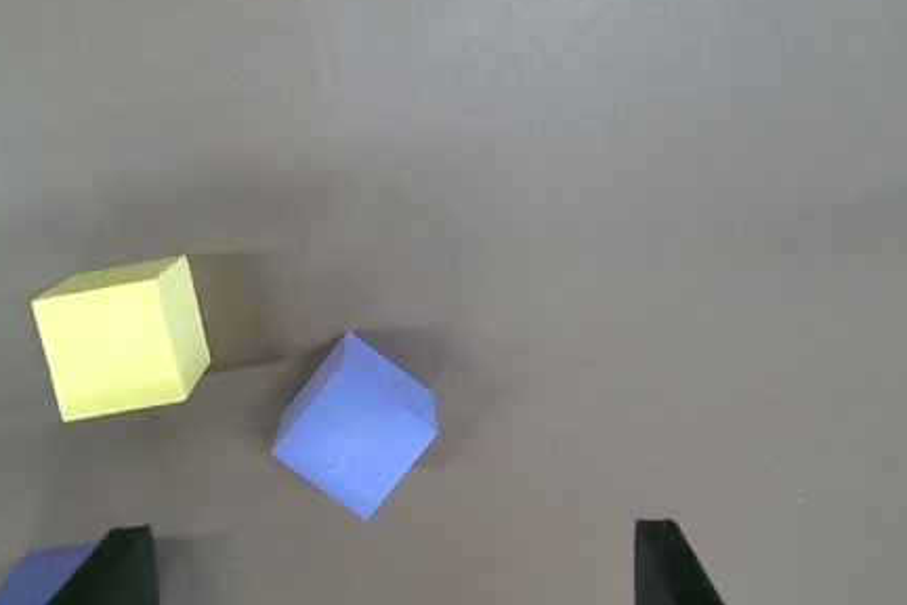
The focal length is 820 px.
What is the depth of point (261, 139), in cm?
43.4
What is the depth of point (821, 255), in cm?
46.7
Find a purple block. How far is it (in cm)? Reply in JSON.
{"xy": [357, 425], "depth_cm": 40.3}
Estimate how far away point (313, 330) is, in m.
0.455
